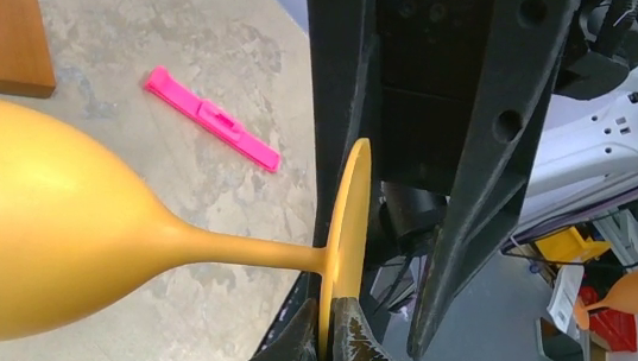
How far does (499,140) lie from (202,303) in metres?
0.358

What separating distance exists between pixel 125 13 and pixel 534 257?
2.444 feet

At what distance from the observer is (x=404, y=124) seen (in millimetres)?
201

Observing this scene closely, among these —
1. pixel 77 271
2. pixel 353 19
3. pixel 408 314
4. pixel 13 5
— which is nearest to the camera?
pixel 77 271

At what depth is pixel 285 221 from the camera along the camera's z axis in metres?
0.563

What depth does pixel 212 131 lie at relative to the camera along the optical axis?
0.546 m

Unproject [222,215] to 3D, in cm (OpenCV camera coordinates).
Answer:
(-9.3, 3.5, 51.1)

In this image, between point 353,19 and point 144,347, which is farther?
point 144,347

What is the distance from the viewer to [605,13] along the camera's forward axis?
0.249 metres

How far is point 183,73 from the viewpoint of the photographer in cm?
56.2

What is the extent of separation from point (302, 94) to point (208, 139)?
0.183 m

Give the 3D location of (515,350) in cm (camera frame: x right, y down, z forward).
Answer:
(29.9, 26.0, 73.8)

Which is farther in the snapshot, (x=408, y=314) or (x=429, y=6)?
(x=408, y=314)

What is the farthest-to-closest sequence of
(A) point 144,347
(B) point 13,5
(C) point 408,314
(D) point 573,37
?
(C) point 408,314 > (B) point 13,5 > (A) point 144,347 > (D) point 573,37

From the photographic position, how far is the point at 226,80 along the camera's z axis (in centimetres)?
60.2

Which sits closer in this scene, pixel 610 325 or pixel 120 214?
pixel 120 214

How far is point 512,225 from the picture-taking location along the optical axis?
0.199m

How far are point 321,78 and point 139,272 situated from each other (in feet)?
0.278

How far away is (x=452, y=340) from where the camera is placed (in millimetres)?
645

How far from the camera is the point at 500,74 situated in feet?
0.499

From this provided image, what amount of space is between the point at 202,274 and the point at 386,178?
29.1 cm

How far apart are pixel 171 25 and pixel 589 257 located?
83.6cm

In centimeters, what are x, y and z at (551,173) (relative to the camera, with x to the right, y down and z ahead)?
(21.8, -0.6, 46.3)
